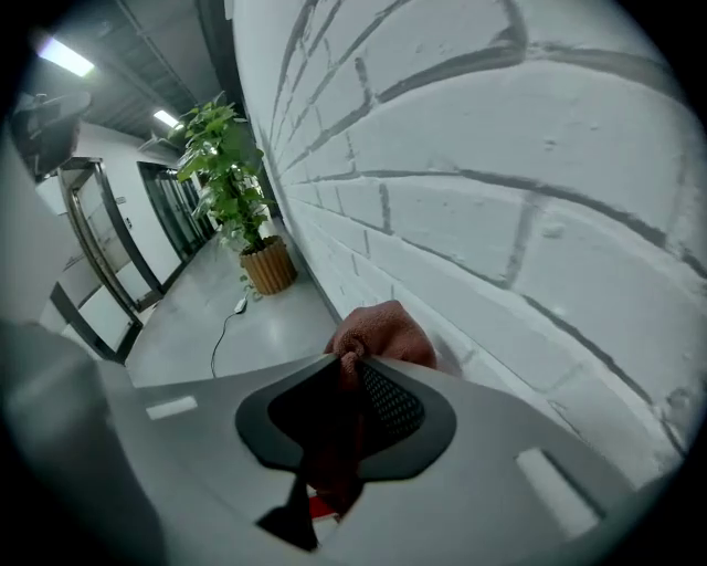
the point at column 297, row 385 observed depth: 7 cm
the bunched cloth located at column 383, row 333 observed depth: 11 cm
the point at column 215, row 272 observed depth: 199 cm
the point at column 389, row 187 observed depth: 14 cm
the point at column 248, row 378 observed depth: 7 cm
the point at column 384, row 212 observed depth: 17 cm
